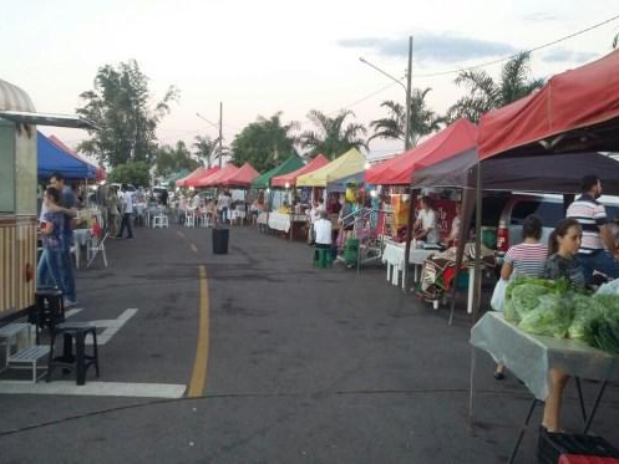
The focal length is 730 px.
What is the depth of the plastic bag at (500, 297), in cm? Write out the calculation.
Opposite edges: (501, 278), (495, 311)
Real size ≈ 32.8 cm
Size in pixels = √((501 − 495)² + (311 − 278)²) = 34 px
Depth = focal length × real size / size in pixels = 730 × 32.8 / 34 = 704.2 cm
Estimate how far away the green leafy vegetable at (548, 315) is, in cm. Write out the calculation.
Opposite edges: (519, 322), (570, 322)
Real size ≈ 32.2 cm
Size in pixels = 570 − 519 = 51 px
Depth = focal length × real size / size in pixels = 730 × 32.2 / 51 = 460.9 cm
